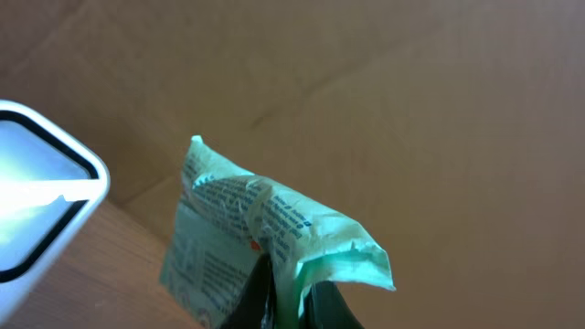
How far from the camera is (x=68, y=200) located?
0.623 feet

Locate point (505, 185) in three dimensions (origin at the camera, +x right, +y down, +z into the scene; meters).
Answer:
(0.229, 0.024, 0.311)

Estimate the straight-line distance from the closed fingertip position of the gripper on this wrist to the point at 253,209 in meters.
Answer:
0.023

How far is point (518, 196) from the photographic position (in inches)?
12.61

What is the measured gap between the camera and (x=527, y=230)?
352 mm

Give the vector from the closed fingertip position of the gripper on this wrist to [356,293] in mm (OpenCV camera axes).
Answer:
(98, 158, 340)

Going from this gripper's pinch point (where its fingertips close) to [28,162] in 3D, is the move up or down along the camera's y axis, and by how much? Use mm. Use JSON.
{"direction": "up", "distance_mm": 35}

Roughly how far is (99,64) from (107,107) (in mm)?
39

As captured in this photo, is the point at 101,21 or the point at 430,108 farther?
the point at 430,108

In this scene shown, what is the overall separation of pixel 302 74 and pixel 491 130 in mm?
183

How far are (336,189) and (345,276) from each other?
23.7cm

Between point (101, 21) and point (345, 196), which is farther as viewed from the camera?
point (345, 196)

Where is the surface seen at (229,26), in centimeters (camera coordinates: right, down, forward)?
(-4.5, -10.3, 22.3)

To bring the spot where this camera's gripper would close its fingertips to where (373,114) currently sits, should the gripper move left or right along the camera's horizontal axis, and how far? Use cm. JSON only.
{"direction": "right", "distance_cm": 7.5}

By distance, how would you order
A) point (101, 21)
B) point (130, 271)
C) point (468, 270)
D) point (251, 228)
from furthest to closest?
point (468, 270)
point (130, 271)
point (101, 21)
point (251, 228)

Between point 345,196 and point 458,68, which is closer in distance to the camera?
point 458,68

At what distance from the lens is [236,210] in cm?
10.6

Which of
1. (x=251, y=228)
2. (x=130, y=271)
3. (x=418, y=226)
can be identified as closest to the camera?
(x=251, y=228)

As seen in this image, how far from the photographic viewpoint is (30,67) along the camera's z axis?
241 millimetres

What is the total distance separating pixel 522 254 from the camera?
14.95 inches

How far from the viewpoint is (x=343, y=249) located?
0.082m

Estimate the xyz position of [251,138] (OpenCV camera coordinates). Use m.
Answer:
(-0.036, -0.023, 0.280)

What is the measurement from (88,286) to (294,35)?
270 millimetres

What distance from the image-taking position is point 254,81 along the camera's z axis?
24.8 cm

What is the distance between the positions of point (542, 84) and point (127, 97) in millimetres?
352

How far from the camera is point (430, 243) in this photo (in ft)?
1.210

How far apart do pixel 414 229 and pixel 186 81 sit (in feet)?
0.980
